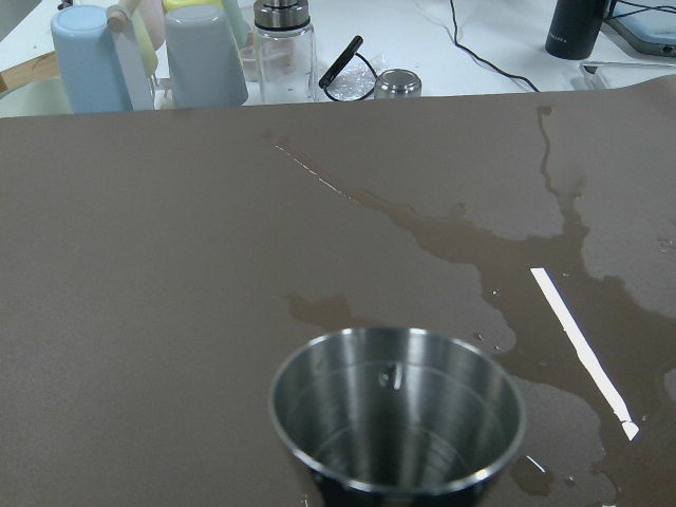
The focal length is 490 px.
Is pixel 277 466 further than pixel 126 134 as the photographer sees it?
No

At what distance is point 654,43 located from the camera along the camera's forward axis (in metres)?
0.741

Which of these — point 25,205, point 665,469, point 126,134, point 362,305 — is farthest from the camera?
point 126,134

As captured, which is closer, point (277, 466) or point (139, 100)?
point (277, 466)

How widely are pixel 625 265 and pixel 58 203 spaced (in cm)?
37.3

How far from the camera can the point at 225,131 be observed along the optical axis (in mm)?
406

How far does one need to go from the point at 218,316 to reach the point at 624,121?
37.4cm

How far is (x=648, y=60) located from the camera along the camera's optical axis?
74.8cm

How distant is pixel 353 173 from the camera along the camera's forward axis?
364mm

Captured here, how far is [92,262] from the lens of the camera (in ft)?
0.981

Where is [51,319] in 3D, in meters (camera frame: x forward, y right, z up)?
(0.268, -0.157, -0.035)

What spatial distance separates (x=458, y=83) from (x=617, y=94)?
274 mm

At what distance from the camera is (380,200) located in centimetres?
34.2

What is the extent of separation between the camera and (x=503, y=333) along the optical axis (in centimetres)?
26.2

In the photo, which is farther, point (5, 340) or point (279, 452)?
point (5, 340)

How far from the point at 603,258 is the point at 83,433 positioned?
0.301 meters

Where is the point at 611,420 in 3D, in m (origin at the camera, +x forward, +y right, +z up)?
(0.227, 0.126, -0.076)

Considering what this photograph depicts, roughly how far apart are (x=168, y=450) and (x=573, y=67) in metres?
0.761

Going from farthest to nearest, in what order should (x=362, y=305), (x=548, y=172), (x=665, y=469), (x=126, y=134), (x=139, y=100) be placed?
1. (x=139, y=100)
2. (x=126, y=134)
3. (x=548, y=172)
4. (x=362, y=305)
5. (x=665, y=469)

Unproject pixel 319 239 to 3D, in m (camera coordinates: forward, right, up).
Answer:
(0.314, -0.012, 0.011)

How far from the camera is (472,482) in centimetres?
16.9

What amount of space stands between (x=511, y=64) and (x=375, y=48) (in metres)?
0.210

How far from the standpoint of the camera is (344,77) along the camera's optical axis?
68.6cm
